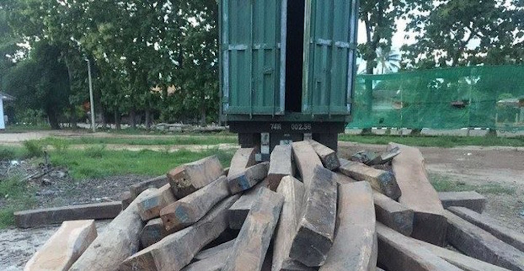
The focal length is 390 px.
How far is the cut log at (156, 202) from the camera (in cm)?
232.2
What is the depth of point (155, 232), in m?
2.238
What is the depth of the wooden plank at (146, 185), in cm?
338.1
